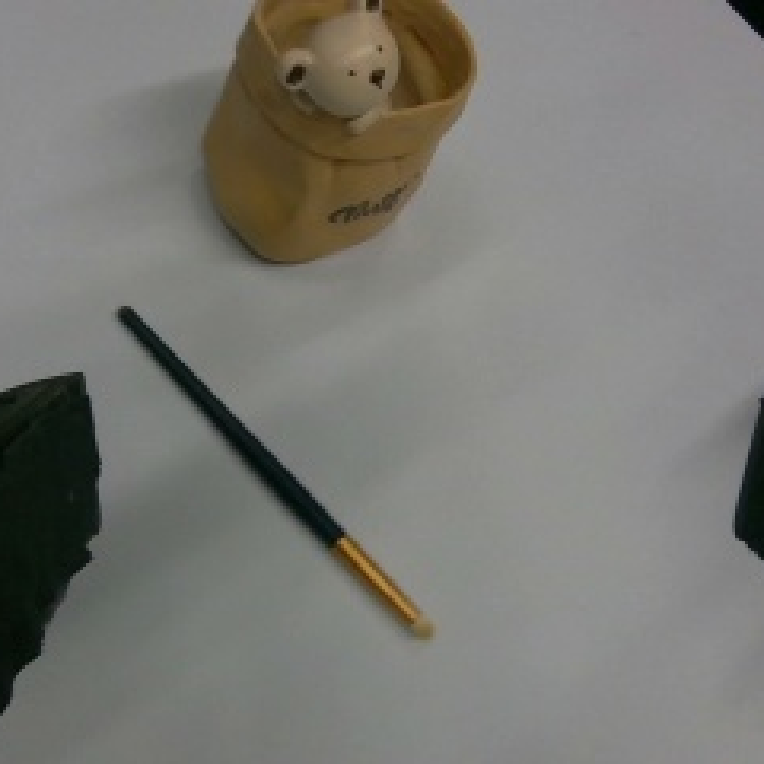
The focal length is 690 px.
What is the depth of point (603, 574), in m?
0.256
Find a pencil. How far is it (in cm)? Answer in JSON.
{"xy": [256, 453], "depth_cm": 23.1}
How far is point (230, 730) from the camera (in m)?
0.201
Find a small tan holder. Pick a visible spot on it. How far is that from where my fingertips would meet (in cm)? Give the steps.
Where the fingertips would meet: pixel (412, 428), depth ~ 11.4 cm
Small tan holder: pixel (313, 183), depth ~ 22.6 cm
Forward = object depth - fingertip depth = 22.6 - 11.4 = 11.2 cm
Right of the fingertips ~ -2.3 cm
Down from the fingertips ~ -7.3 cm
Total distance = sqrt(forward**2 + right**2 + down**2) = sqrt(11.2**2 + (-2.3)**2 + (-7.3)**2) = 13.6 cm
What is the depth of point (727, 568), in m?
0.273
